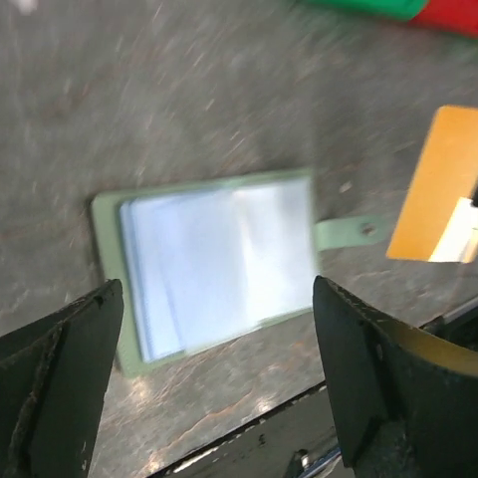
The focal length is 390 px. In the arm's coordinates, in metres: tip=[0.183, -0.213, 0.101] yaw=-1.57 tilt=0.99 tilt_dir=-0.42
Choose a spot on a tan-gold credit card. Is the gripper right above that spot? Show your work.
Tan-gold credit card: at (476, 148)
Going straight down, the gripper lands at: (138, 275)
Gap right in the picture ≈ 0.138 m
Gap up in the picture ≈ 0.066 m
Picture right, in the arm's axes = (cos(yaw), sin(yaw)) = (cos(-1.57), sin(-1.57)) = (0.001, -1.000)
Picture up, in the arm's axes = (-sin(yaw), cos(yaw)) = (1.000, 0.001)
Move = gap right · picture right + gap up · picture up = 0.138 · (0.001, -1.000) + 0.066 · (1.000, 0.001) = (0.066, -0.138) m
New position = tip + move = (0.183, -0.213) + (0.066, -0.138) = (0.249, -0.351) m
Length of the move = √(0.066² + (-0.138)²) = 0.153 m
Lined up (within 0.02 m)? 0.153 ≥ 0.02, so no
